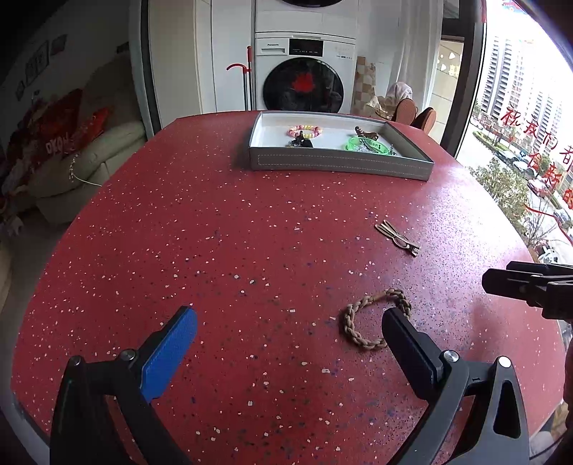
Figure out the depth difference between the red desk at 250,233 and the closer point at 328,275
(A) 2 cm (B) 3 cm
(B) 3 cm
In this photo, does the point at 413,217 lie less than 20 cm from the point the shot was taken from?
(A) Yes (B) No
(B) No
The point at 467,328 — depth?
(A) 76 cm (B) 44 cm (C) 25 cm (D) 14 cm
(D) 14 cm
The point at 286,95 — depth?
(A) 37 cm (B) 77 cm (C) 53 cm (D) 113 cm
(D) 113 cm
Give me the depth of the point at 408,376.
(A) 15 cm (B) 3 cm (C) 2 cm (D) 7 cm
(D) 7 cm
